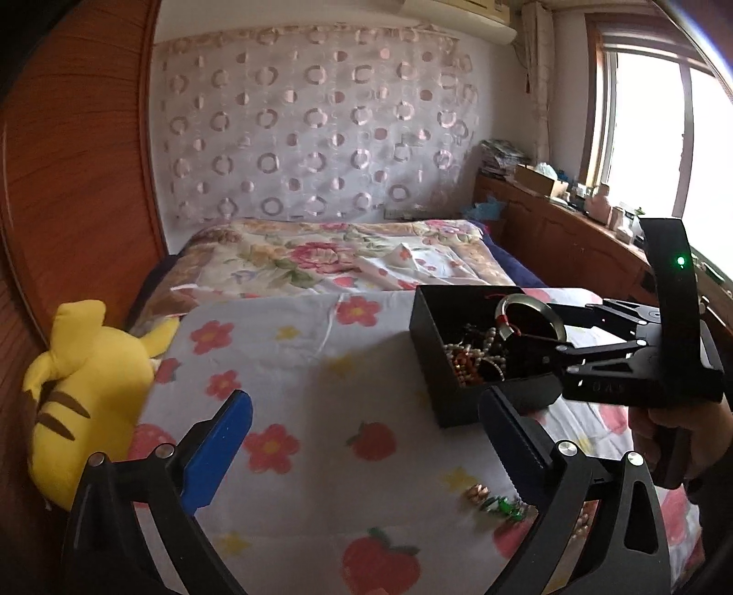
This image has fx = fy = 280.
The photo places the surface at (303,394) at a depth of twenty-three centimetres.
The photo places the surface at (437,394) at a depth of twenty-one centimetres.
The photo places the surface at (354,413) at a depth of twenty-two centimetres.
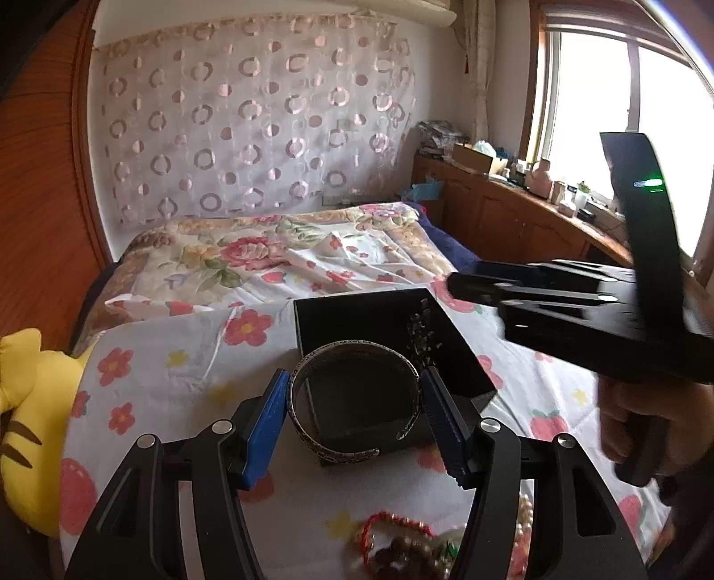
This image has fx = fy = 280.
The photo places the surface at (141,348) at a depth of twenty-three centimetres.
The photo places the surface at (467,320) at a depth of thirty-one centimetres.
The photo places the surface at (310,462) at a depth of seventeen centimetres.
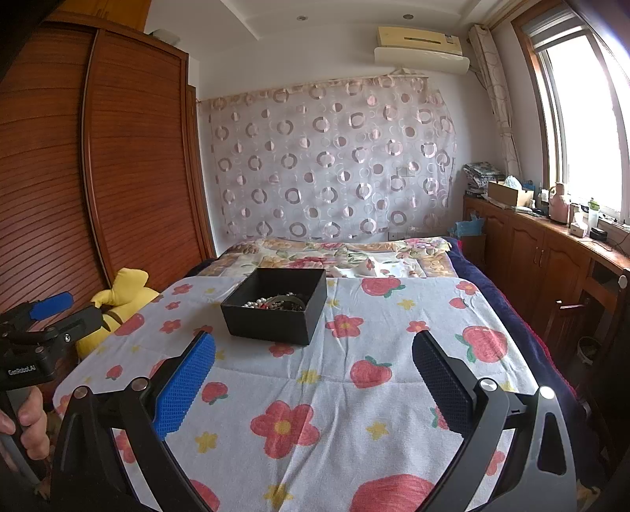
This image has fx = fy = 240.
The photo places the surface at (478,262) at a depth of one hundred fifty-nine centimetres.
The photo places the surface at (186,173) at a depth of one hundred nineteen centimetres.
The photo places the surface at (202,255) at a depth of one hundred forty centimetres.
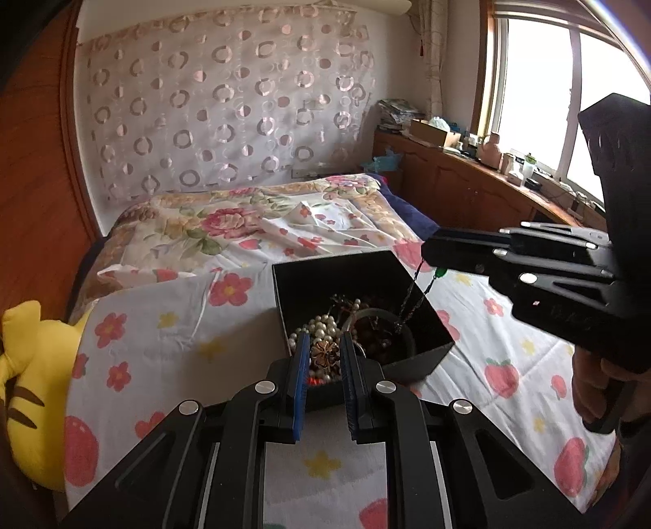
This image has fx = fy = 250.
The photo places the surface at (491,156) at a depth of one hundred twenty-two centimetres.
The photo places the surface at (450,129) at a depth of one hundred forty-five centimetres.
The photo places the surface at (260,173) at a depth of one hundred eighty-three centimetres.
